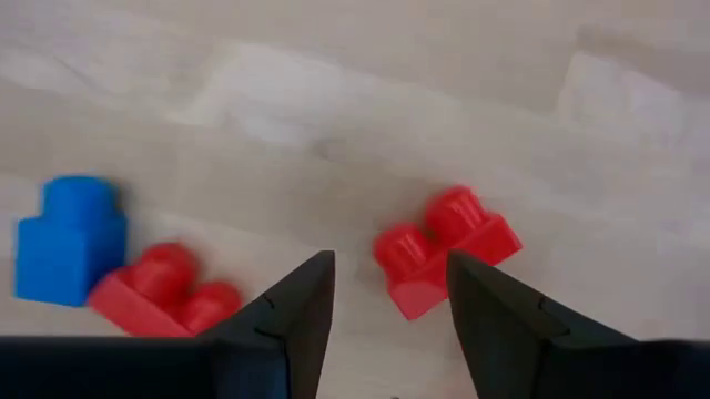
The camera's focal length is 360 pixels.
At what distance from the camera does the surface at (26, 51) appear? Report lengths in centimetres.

Approximately 18.0 centimetres

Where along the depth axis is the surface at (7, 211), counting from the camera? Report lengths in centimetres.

Approximately 19.4 centimetres

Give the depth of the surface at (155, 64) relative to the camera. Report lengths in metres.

Approximately 0.181 metres

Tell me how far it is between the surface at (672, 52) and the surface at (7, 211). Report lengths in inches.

Approximately 14.2 inches

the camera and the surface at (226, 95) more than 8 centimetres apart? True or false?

True

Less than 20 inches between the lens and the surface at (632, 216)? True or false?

True

